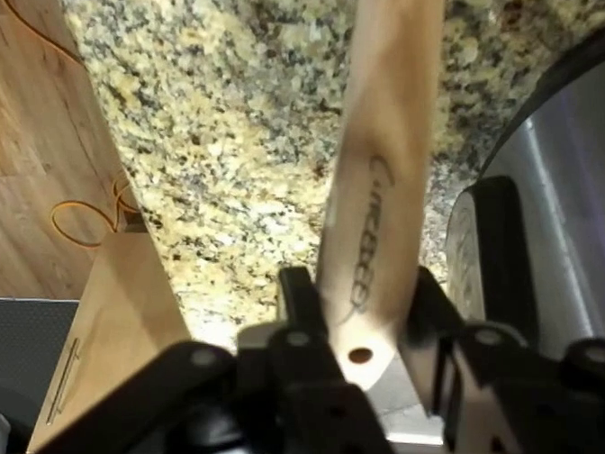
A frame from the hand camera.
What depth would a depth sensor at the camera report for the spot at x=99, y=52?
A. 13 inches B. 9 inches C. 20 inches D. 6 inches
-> A.
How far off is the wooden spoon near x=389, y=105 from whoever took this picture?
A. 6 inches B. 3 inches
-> A.
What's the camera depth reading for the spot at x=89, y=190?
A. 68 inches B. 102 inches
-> A.
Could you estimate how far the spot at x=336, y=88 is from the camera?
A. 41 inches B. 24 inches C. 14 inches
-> C.
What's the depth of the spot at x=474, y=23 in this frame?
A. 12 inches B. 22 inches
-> A.
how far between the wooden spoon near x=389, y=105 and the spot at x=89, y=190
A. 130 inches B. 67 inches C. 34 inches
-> B.
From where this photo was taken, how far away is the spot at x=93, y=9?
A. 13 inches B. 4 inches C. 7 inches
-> A.
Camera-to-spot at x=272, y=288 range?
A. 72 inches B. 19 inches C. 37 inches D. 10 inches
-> B.
